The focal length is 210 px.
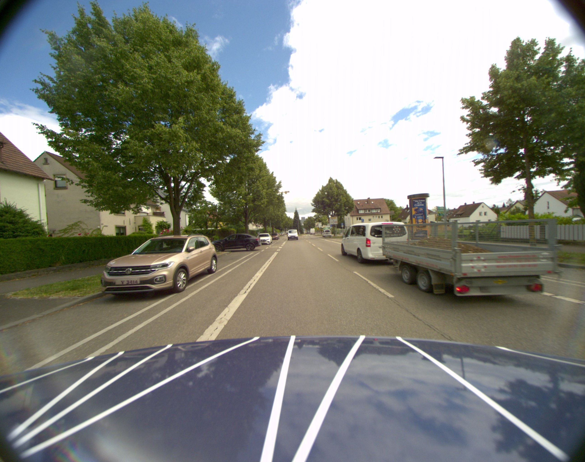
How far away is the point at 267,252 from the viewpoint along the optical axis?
16.5m

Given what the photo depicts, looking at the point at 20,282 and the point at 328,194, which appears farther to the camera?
the point at 328,194

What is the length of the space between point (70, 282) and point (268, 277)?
7.16m

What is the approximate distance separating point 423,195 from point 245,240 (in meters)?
15.2

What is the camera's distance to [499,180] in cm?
1068

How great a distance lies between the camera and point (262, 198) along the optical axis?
24.5m

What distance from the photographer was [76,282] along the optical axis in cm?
723

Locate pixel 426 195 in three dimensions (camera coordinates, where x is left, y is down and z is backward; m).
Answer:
(-10.83, -3.09, -16.70)

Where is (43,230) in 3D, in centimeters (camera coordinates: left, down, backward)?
(1545, -18, -1269)

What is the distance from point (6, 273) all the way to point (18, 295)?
2.64 meters

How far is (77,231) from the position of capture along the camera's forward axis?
75.7ft

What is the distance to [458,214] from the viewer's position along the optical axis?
259 feet

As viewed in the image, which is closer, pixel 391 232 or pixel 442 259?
pixel 442 259

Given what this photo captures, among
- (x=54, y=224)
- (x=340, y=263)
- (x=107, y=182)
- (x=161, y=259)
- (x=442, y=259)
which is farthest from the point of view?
(x=54, y=224)

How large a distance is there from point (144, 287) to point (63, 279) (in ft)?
20.0

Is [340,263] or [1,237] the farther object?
[1,237]

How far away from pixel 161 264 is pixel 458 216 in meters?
98.9

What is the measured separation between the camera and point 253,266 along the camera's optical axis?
10.2m

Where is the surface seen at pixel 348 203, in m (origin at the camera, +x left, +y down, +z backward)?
(-11.45, -6.12, -42.68)

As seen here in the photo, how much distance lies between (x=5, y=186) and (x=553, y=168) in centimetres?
3220

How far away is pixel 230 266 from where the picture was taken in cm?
1063

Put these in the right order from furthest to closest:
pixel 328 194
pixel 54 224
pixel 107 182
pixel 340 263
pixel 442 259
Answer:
pixel 328 194
pixel 54 224
pixel 340 263
pixel 107 182
pixel 442 259

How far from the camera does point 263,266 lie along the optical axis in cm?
1010
